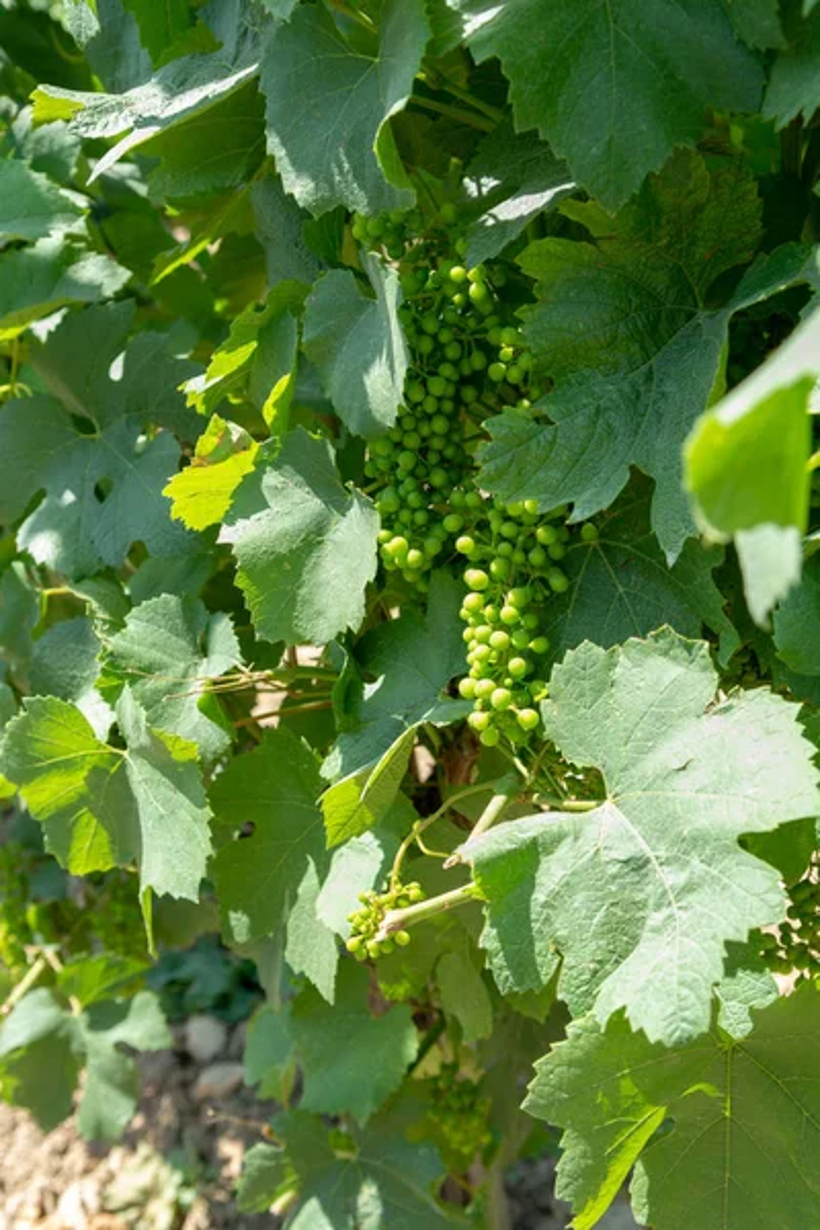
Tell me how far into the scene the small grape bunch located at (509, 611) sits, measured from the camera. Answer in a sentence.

I'd estimate 74.0 centimetres.

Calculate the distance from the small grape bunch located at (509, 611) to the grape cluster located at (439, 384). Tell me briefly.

Best guess: 8.7 centimetres.

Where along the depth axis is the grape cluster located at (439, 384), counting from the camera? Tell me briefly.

Roughly 75.5 centimetres from the viewpoint.

